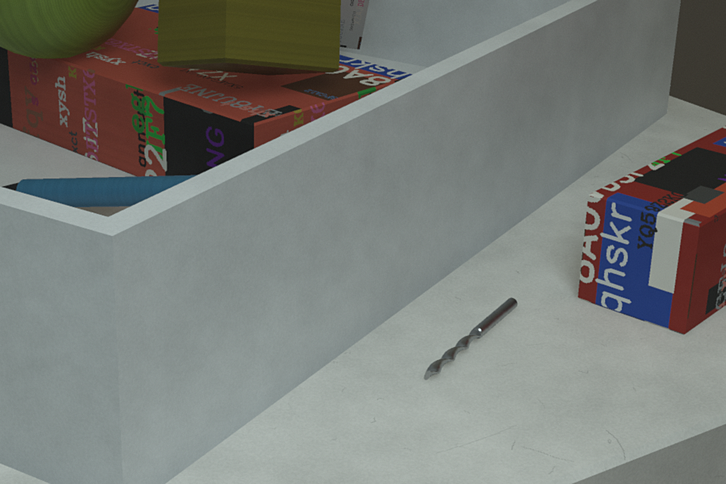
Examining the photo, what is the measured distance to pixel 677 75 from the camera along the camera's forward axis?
10.169ft

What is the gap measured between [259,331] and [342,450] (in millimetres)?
40

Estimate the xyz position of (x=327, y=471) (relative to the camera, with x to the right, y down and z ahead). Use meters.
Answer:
(-0.009, 0.060, 0.364)

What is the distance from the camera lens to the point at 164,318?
0.34m

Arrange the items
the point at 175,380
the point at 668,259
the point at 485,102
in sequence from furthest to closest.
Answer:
the point at 485,102, the point at 668,259, the point at 175,380

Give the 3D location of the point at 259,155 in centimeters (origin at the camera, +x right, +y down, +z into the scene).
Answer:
(-2.8, -2.3, 36.7)

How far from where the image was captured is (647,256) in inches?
17.48

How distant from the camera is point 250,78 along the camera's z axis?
549mm

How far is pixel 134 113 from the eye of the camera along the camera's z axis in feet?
1.78

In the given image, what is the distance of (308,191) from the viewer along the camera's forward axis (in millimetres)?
386

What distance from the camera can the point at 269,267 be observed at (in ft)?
1.24

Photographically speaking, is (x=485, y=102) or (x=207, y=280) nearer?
(x=207, y=280)

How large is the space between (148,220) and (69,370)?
0.144ft

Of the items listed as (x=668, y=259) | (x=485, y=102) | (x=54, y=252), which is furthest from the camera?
(x=485, y=102)

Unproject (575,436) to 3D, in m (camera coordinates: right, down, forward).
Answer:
(0.059, 0.054, 0.384)

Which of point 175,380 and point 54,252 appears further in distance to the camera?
point 175,380

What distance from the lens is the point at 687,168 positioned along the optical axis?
18.76 inches

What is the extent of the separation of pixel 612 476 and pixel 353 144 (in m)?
0.12

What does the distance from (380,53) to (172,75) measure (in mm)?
197

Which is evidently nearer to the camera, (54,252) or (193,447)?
(54,252)

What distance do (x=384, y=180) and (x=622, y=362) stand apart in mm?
92

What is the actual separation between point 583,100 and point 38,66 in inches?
8.89

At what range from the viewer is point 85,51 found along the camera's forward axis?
56.2 centimetres
